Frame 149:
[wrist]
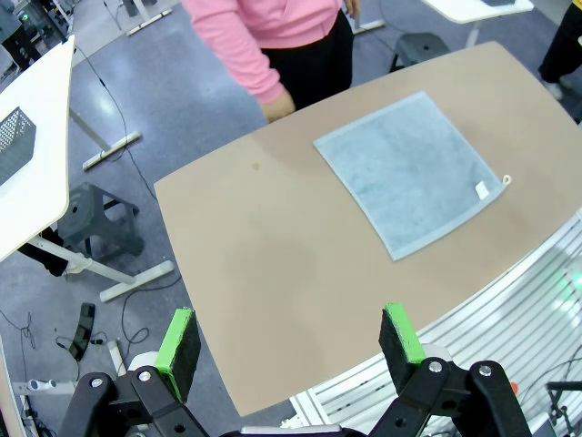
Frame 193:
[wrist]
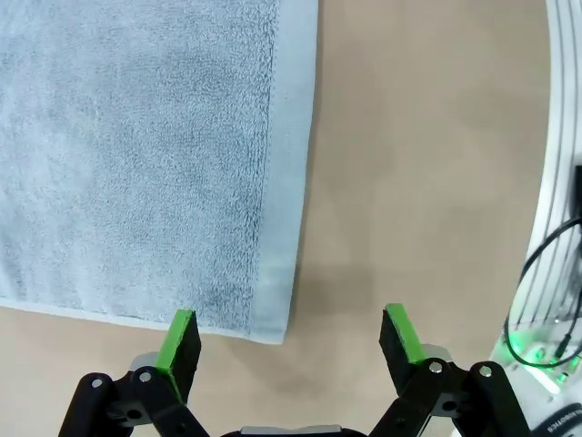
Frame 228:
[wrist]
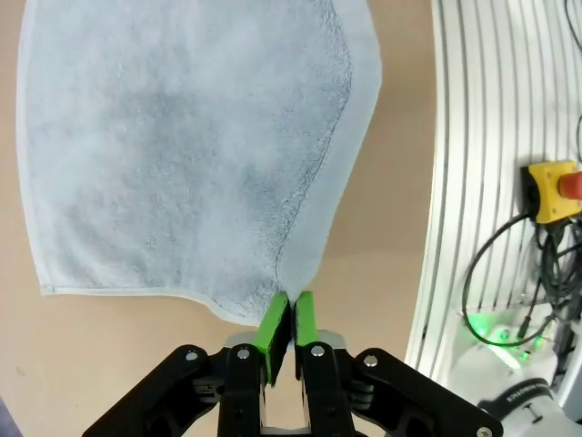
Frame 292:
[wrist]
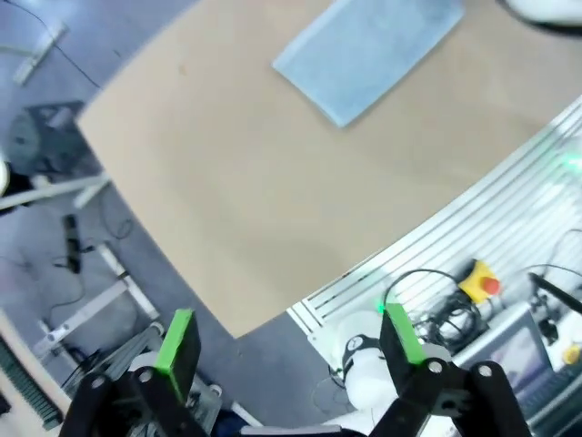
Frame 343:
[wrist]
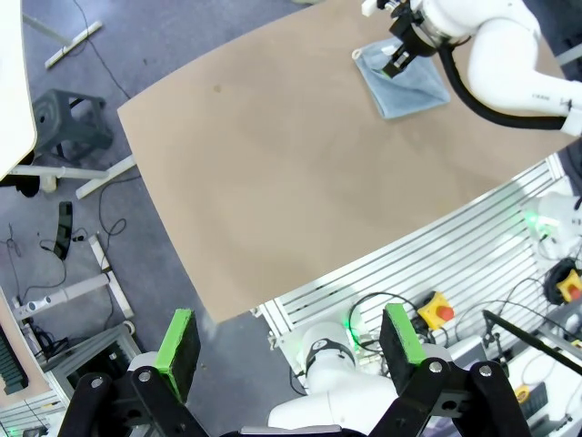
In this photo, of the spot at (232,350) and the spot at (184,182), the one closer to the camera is the spot at (184,182).
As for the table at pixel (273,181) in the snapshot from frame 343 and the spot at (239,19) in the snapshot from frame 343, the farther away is the spot at (239,19) in the snapshot from frame 343.
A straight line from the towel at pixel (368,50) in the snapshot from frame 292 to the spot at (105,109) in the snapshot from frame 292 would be 53.8 centimeters long.
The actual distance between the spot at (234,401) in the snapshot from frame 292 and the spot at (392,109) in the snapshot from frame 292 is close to 188.6 centimeters.
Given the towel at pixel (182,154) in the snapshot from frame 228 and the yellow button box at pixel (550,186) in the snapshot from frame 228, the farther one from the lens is the yellow button box.
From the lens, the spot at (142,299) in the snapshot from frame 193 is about 16.5 centimeters away.
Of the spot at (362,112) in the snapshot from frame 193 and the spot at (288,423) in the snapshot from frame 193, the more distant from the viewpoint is the spot at (288,423) in the snapshot from frame 193.
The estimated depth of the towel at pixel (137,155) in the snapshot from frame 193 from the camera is 14.3 centimeters.
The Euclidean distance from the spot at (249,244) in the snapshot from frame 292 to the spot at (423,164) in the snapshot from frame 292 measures 35.9 centimeters.
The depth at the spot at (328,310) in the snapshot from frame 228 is 28.7 centimeters.
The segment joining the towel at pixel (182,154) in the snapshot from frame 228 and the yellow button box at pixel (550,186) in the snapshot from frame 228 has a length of 43.9 centimeters.
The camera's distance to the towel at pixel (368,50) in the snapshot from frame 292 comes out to 52.5 centimeters.
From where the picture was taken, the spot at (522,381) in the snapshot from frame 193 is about 32.1 centimeters away.
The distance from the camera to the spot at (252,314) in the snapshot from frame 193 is 16.9 centimeters.
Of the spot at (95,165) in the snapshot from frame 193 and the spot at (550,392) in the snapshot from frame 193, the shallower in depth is the spot at (95,165) in the snapshot from frame 193.
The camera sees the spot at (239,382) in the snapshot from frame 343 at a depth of 172.0 centimeters.
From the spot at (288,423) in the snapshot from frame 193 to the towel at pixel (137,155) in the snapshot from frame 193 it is 19.1 centimeters.
